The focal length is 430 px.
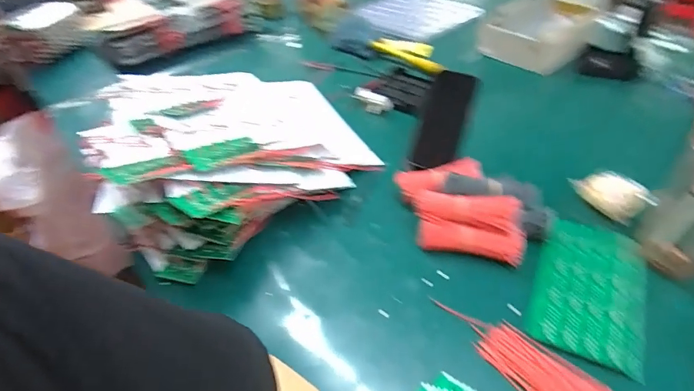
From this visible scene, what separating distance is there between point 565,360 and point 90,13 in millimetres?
1477

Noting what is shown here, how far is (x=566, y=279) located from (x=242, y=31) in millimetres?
953

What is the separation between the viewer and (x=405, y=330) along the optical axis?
0.47 metres

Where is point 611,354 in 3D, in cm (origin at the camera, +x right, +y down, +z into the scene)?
(26.4, 15.9, 43.1)

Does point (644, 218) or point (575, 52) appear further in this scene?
point (575, 52)

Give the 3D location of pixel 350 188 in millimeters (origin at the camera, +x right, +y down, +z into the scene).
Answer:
(5, -10, 636)

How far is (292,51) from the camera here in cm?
103.5

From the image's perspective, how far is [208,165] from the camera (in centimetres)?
53.6

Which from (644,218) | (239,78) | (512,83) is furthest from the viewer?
(512,83)

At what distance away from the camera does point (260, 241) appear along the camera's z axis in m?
0.57

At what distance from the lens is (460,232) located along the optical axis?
0.53 meters

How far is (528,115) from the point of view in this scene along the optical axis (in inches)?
36.94

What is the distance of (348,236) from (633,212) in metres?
0.37

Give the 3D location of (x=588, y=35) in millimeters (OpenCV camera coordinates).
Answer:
(500, -333, 894)

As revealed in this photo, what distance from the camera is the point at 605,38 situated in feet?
2.97

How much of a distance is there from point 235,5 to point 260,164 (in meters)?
0.68

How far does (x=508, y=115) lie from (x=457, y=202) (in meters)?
0.51

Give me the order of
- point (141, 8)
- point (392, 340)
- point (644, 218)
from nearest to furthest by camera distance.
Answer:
point (392, 340)
point (644, 218)
point (141, 8)

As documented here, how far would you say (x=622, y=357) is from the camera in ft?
1.40

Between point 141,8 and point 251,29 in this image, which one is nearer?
point 251,29

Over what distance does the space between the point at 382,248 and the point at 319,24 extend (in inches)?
28.99

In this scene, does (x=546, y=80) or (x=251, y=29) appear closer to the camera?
(x=546, y=80)

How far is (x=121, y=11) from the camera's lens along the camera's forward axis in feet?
4.43
